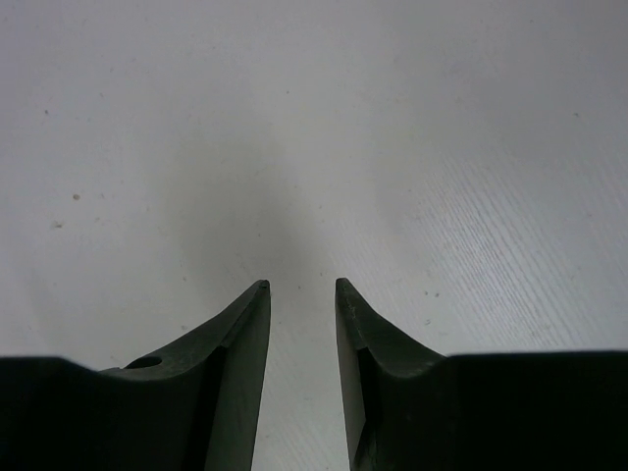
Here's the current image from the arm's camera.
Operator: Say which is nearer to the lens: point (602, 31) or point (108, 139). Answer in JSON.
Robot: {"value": "point (602, 31)"}
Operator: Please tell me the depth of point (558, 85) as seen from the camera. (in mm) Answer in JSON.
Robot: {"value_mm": 236}
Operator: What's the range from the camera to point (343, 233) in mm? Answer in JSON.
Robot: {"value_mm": 259}
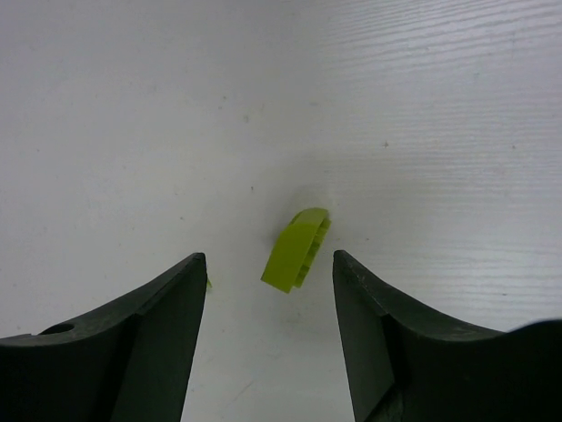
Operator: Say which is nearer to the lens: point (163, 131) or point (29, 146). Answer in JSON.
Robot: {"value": "point (163, 131)"}
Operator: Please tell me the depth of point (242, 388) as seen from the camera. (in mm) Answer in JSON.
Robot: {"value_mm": 286}
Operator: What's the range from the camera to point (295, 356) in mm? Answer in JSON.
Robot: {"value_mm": 263}
